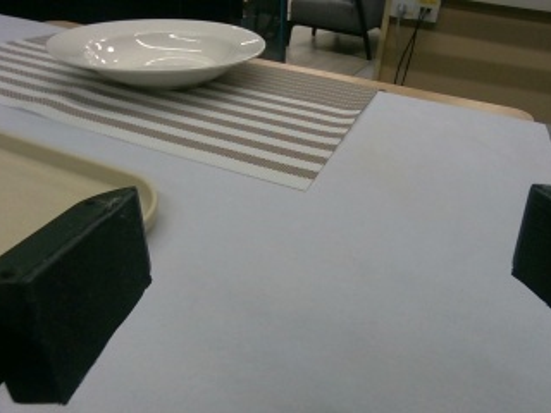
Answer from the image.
Prompt: So how far away from us is the surface at (x=376, y=93) in this picture? Tell me briefly.
Response: About 15.7 inches.

Prompt: am i right that the surface at (x=30, y=31) is further from camera than the surface at (x=315, y=389)
Write 1 for yes and 0 for no.
Response: 1

Prompt: How far away does the surface at (x=431, y=381) sit from the point where this was shot? Tell me briefly.
Response: About 5.5 inches.

